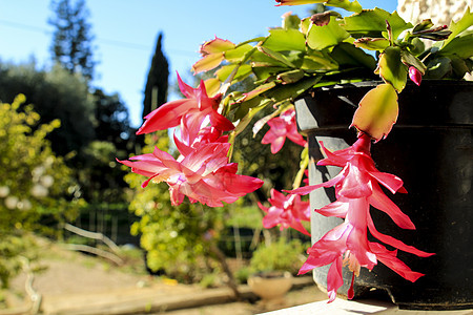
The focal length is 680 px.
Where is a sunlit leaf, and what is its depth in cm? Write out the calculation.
Pixel: (374, 23)
Edge pixels: (344, 23), (410, 23)
Span in pixels = 410 − 344 = 66 px
True span ≈ 3.2 cm
Distance = focal length × true span / span in pixels = 680 × 3.2 / 66 = 33.0 cm
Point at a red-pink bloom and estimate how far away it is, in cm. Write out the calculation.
Pixel: (358, 218)
Edge pixels: (352, 294), (358, 139)
Span in pixels = √((358 − 352)² + (294 − 139)²) = 155 px
True span ≈ 7.2 cm
Distance = focal length × true span / span in pixels = 680 × 7.2 / 155 = 31.6 cm
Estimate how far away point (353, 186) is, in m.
0.314
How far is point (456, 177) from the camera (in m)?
0.329
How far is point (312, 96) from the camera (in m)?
0.334
